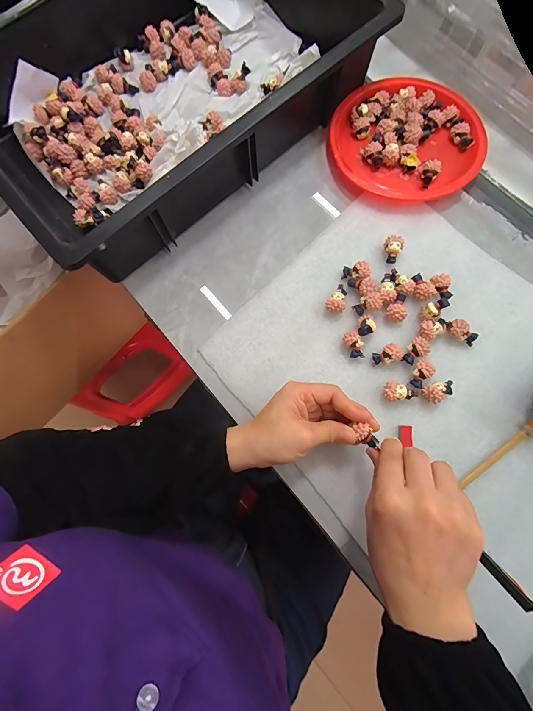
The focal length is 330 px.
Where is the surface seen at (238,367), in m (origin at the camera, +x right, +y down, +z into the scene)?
(-0.030, 0.013, 0.356)

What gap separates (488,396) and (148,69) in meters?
0.59

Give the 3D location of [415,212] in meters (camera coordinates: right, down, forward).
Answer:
(0.178, -0.171, 0.400)

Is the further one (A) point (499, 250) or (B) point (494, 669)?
(A) point (499, 250)

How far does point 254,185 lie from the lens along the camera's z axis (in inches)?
16.19

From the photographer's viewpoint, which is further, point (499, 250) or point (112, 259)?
point (499, 250)

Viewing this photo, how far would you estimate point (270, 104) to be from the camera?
1.091 ft

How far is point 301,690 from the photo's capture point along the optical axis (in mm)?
435

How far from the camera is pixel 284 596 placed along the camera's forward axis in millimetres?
433

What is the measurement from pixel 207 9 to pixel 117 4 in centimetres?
12.2

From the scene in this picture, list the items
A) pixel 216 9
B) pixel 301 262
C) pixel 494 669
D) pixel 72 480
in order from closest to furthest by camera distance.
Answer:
pixel 494 669
pixel 72 480
pixel 301 262
pixel 216 9

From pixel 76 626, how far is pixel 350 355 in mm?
296

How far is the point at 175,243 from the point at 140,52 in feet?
1.03

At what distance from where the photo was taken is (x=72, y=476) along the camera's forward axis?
10.72 inches

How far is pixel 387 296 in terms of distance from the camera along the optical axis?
1.167 feet

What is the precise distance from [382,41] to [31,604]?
72.7cm

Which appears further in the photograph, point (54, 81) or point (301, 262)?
point (54, 81)

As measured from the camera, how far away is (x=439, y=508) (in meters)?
0.21

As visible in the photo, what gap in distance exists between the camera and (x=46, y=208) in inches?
16.08

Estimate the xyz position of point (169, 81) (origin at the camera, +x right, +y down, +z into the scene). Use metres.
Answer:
(-0.133, -0.374, 0.454)

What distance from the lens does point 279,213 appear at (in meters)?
0.41

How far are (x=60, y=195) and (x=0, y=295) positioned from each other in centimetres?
37.3

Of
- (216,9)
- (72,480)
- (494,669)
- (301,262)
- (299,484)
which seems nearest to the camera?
(494,669)
